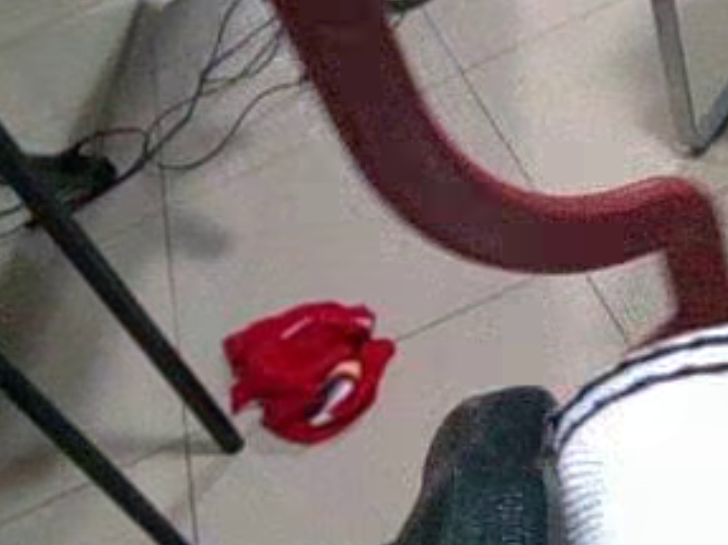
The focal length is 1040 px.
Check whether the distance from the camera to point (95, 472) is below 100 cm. yes
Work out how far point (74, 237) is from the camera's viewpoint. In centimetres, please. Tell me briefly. The estimated depth of point (74, 237) from the camera is 101 cm.
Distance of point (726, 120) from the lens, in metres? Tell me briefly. Along the camera's viewing axis, point (726, 120) is 1.28 m out.
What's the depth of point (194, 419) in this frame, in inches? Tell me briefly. Point (194, 419) has a depth from the camera of 49 in.
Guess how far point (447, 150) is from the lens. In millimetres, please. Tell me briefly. Along the camera's viewing axis, point (447, 150) is 119 mm out.
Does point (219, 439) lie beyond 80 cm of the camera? yes
